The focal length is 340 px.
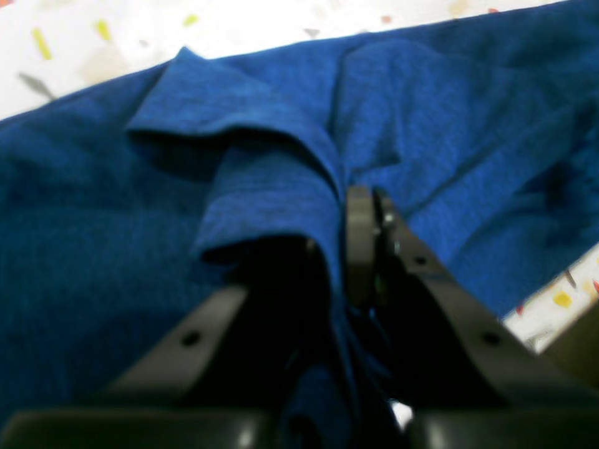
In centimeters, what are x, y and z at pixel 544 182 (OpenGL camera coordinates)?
(16.5, 2.9, -20.8)

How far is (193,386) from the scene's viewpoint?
0.057 m

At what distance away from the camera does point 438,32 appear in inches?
7.53

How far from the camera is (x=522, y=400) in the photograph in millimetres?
46

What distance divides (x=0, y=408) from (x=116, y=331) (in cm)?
3.9

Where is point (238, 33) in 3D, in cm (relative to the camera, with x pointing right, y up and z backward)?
(-2.8, 9.1, -16.8)

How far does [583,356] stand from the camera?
4.252ft

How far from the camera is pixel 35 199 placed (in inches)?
5.00

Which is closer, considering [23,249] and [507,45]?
[23,249]

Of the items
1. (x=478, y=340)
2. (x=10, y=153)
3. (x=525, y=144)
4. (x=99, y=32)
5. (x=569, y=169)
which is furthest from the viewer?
(x=569, y=169)

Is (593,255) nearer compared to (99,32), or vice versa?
(99,32)

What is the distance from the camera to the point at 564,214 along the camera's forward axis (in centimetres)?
21.1

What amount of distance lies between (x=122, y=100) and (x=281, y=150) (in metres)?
0.064

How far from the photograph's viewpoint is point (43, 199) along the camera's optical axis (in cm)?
12.8

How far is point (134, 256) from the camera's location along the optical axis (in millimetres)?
130

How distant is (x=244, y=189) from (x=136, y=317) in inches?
2.37

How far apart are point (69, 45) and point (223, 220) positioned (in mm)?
107

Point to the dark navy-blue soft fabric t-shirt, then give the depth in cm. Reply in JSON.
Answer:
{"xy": [95, 262], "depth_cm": 12.8}
